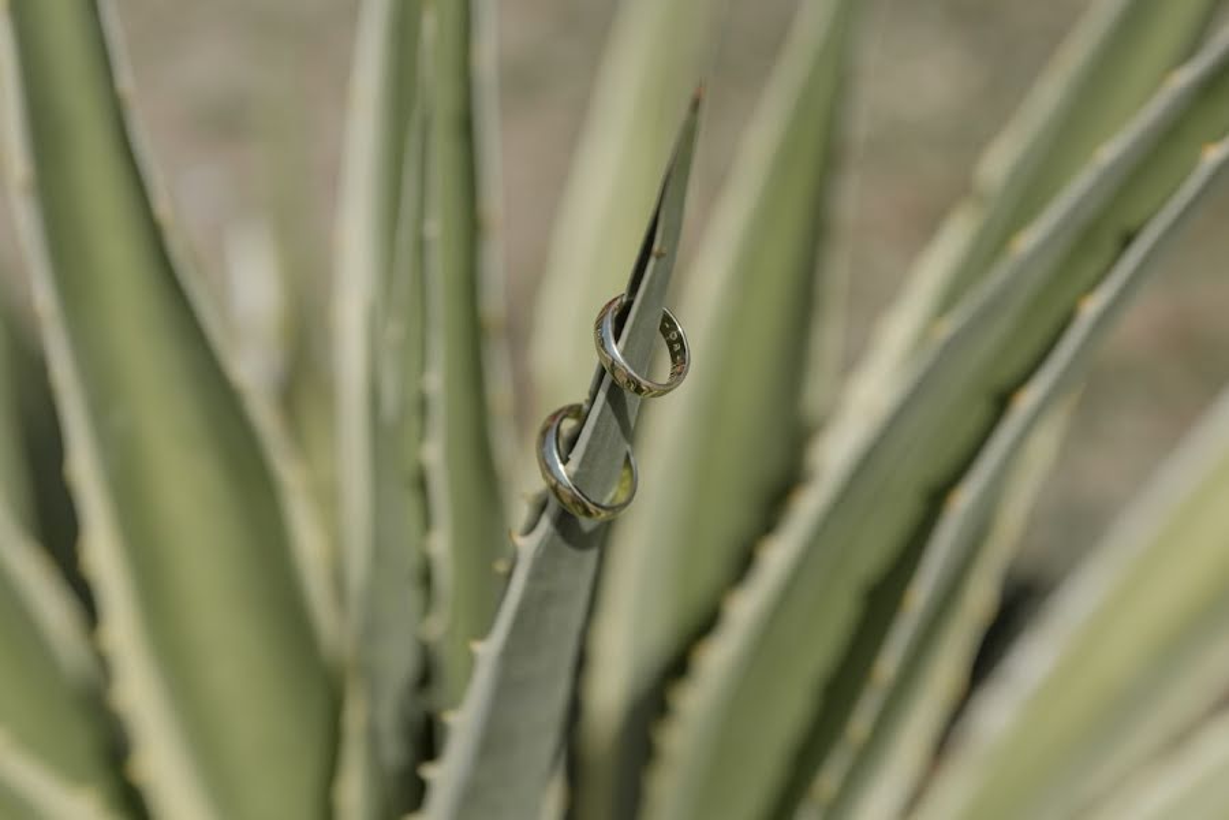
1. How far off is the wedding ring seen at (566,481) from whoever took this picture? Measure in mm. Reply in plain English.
The depth is 339 millimeters.
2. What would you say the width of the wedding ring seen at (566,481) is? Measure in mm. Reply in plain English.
Probably around 21 millimeters.
